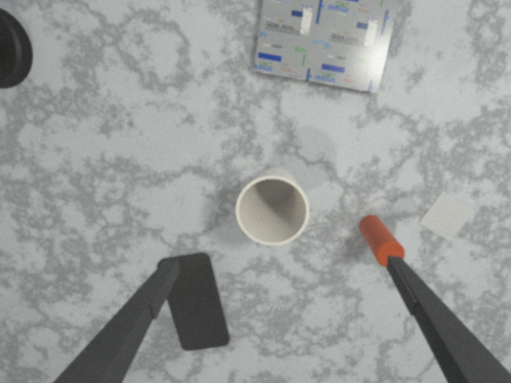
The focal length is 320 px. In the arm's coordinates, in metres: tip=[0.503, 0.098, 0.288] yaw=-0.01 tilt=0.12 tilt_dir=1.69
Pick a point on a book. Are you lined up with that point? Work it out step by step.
Book: at (327, 30)
Spot straight below the gripper: (285, 175)
Gap right in the picture ≈ 0.046 m
Gap up in the picture ≈ 0.156 m
Picture right, in the arm's axes = (cos(yaw), sin(yaw)) = (cos(-0.01), sin(-0.01)) = (1.000, -0.010)
Picture up, in the arm's axes = (-sin(yaw), cos(yaw)) = (0.010, 1.000)
Move = gap right × picture right + gap up × picture up = 0.046 × (1.000, -0.010) + 0.156 × (0.010, 1.000) = (0.048, 0.156) m
Target = tip + move = (0.503, 0.098) + (0.048, 0.156) = (0.551, 0.254) m
Distance to move = √(0.048² + 0.156²) = 0.163 m
Lined up (within 0.02 m)? 0.163 ≥ 0.02, so no
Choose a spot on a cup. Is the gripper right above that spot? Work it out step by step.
Cup: at (272, 208)
Spot straight below the gripper: (285, 175)
Gap right in the picture ≈ -0.017 m
Gap up in the picture ≈ -0.046 m
Picture right, in the arm's axes = (cos(yaw), sin(yaw)) = (cos(-0.01), sin(-0.01)) = (1.000, -0.010)
Picture up, in the arm's axes = (-sin(yaw), cos(yaw)) = (0.010, 1.000)
Move = gap right × picture right + gap up × picture up = -0.017 × (1.000, -0.010) + (-0.046) × (0.010, 1.000) = (-0.017, -0.046) m
Target = tip + move = (0.503, 0.098) + (-0.017, -0.046) = (0.486, 0.052) m
Distance to move = √((-0.017)² + (-0.046)²) = 0.049 m
Lined up (within 0.02 m)? 0.049 ≥ 0.02, so no
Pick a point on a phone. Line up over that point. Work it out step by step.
Phone: at (197, 304)
Spot straight below the gripper: (285, 175)
Gap right in the picture ≈ -0.126 m
Gap up in the picture ≈ -0.189 m
Picture right, in the arm's axes = (cos(yaw), sin(yaw)) = (cos(-0.01), sin(-0.01)) = (1.000, -0.010)
Picture up, in the arm's axes = (-sin(yaw), cos(yaw)) = (0.010, 1.000)
Move = gap right × picture right + gap up × picture up = -0.126 × (1.000, -0.010) + (-0.189) × (0.010, 1.000) = (-0.128, -0.188) m
Target = tip + move = (0.503, 0.098) + (-0.128, -0.188) = (0.375, -0.090) m
Distance to move = √((-0.128)² + (-0.188)²) = 0.227 m
Lined up before the move (within 0.02 m)? 0.227 ≥ 0.02, so no
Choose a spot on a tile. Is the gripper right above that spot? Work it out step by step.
Tile: at (446, 215)
Spot straight below the gripper: (285, 175)
Gap right in the picture ≈ 0.209 m
Gap up in the picture ≈ -0.062 m
Picture right, in the arm's axes = (cos(yaw), sin(yaw)) = (cos(-0.01), sin(-0.01)) = (1.000, -0.010)
Picture up, in the arm's axes = (-sin(yaw), cos(yaw)) = (0.010, 1.000)
Move = gap right × picture right + gap up × picture up = 0.209 × (1.000, -0.010) + (-0.062) × (0.010, 1.000) = (0.208, -0.064) m
Target = tip + move = (0.503, 0.098) + (0.208, -0.064) = (0.711, 0.034) m
Distance to move = √(0.208² + (-0.064)²) = 0.218 m
Lined up (within 0.02 m)? 0.218 ≥ 0.02, so no
